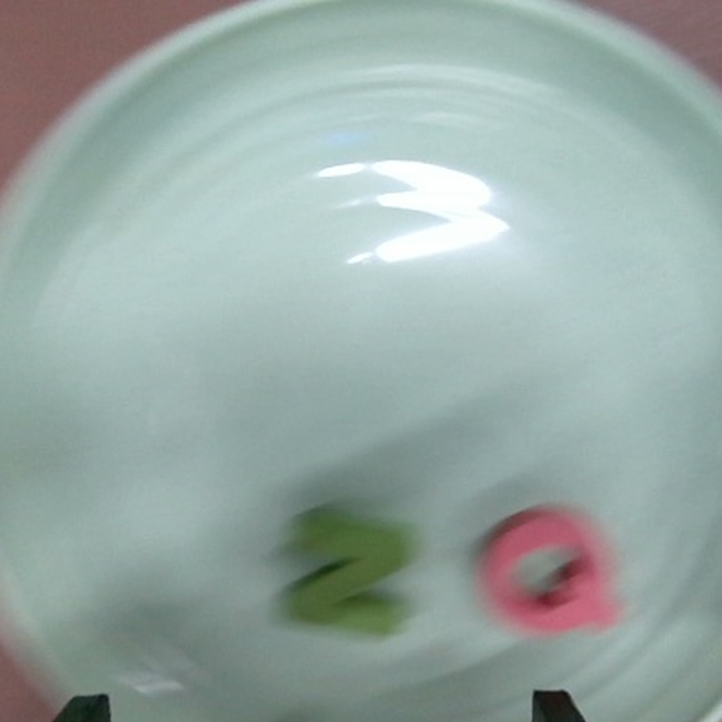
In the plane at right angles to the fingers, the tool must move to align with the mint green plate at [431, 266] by 2.6 cm right and 10.1 cm up.
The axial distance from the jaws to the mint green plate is 1.5 cm.
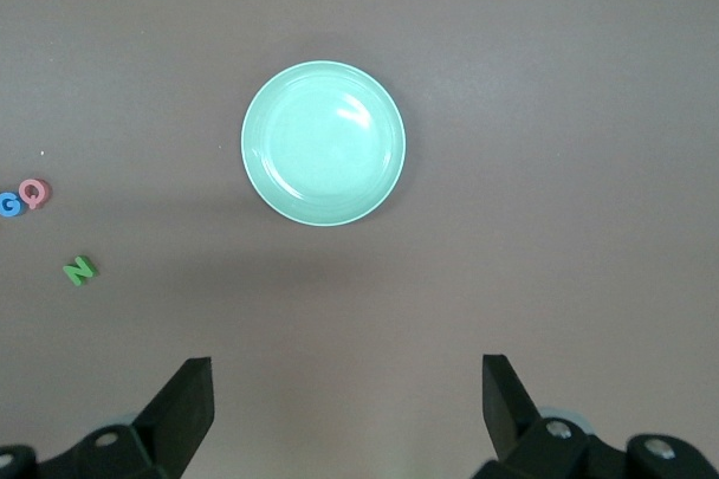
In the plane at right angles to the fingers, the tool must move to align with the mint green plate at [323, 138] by 5.3 cm left and 8.4 cm up.
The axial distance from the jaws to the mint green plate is 42.0 cm.
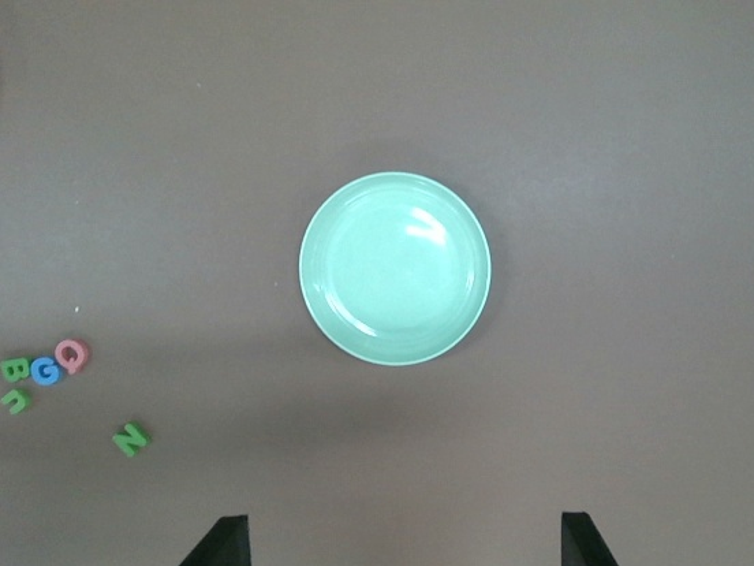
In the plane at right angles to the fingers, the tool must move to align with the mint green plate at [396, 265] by 3.1 cm left and 8.1 cm up.
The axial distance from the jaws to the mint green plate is 41.3 cm.
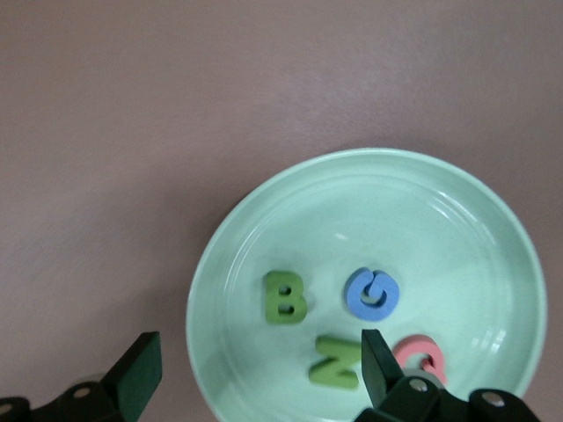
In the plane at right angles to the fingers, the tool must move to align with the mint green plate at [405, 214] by 8.3 cm right and 5.4 cm up.
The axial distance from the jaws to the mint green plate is 4.0 cm.
